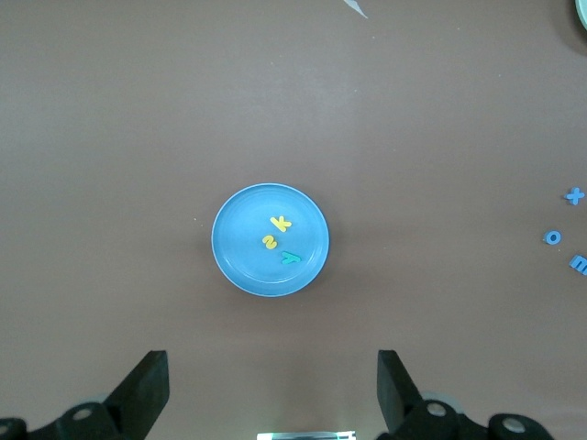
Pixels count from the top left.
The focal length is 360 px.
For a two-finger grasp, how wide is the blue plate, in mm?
200

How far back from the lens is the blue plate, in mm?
622

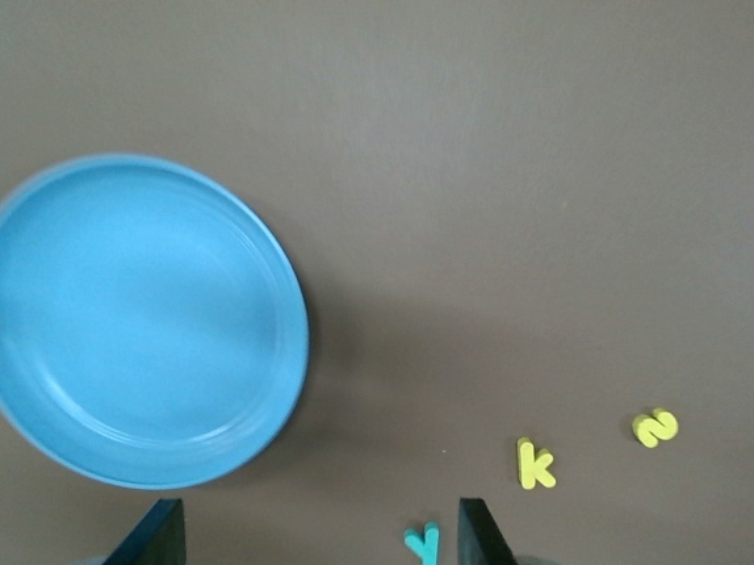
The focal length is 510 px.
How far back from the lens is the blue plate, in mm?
311

